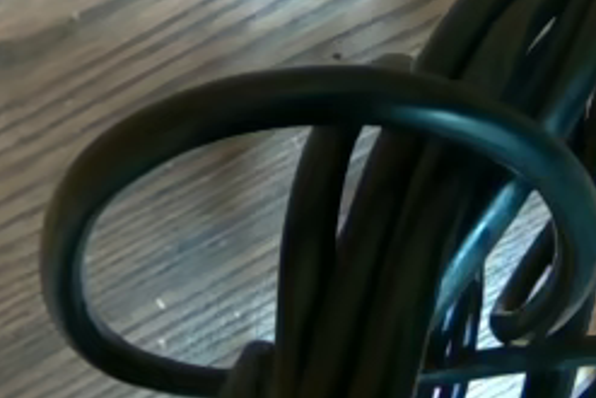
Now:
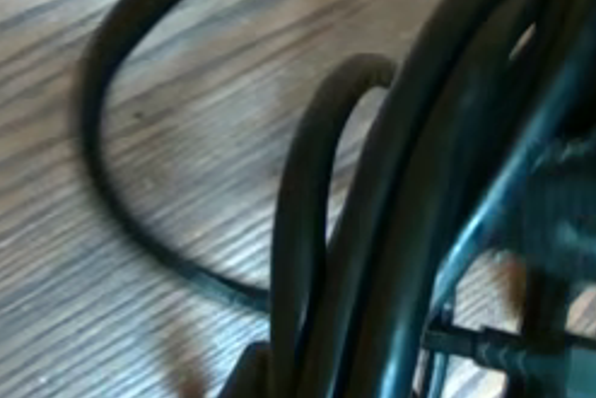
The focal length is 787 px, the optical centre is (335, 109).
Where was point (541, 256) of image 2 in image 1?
moved
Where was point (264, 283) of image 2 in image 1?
hidden
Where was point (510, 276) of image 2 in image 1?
out of view
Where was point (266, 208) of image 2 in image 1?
hidden
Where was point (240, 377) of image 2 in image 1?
on the gripper
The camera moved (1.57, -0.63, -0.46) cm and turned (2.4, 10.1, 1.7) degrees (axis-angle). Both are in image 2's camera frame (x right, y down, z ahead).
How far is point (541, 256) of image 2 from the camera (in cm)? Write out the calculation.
Match in image 1: it moved, so can't triangulate
Depth by eye ~ 12.1 cm
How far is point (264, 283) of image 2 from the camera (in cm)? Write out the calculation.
Match in image 1: hidden, so can't triangulate
Depth by eye ~ 21.8 cm
